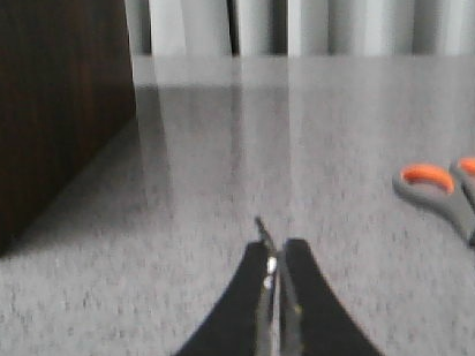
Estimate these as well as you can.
- In the camera's view, which direction should the gripper travel to reach the scissors near column 473, row 204, left or right?
- right
- To grab the scissors near column 473, row 204, should the operator jog the gripper to the left or right, as seen in the camera image?
- right
